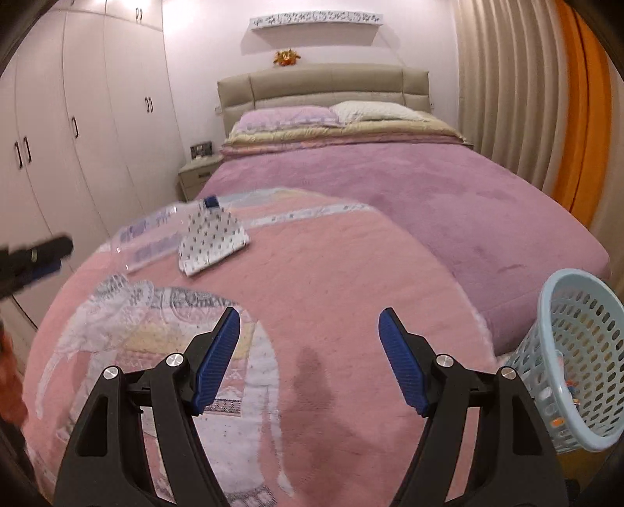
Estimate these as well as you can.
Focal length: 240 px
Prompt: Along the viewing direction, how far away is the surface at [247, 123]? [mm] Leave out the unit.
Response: 1410

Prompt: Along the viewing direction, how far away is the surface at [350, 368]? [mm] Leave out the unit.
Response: 152

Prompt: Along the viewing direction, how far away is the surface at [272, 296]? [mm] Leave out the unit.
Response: 213

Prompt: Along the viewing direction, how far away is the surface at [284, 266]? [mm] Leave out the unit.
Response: 239

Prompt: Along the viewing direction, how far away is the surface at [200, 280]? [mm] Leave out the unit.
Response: 240

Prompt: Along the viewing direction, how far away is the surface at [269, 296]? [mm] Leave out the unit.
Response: 214

